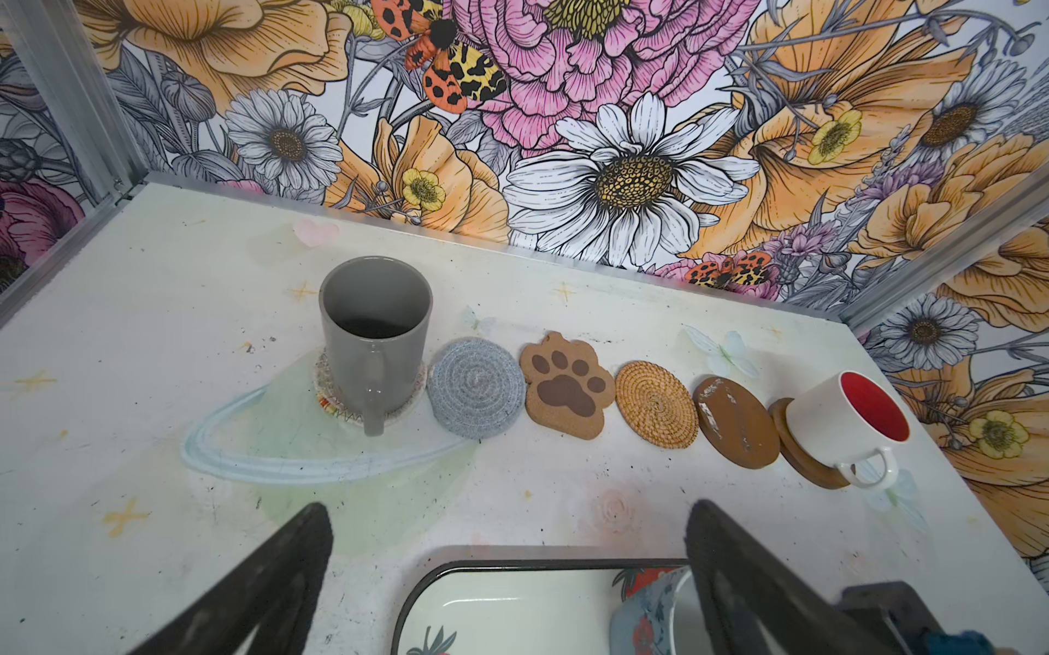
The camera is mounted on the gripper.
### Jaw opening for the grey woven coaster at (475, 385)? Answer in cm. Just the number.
10.0

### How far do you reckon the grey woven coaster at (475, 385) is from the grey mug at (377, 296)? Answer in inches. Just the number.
5.3

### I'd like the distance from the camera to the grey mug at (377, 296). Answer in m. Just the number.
0.319

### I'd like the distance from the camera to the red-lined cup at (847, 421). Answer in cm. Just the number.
40.4

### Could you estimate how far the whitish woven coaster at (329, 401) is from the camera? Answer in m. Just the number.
0.334

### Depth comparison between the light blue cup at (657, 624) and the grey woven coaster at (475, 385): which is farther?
grey woven coaster

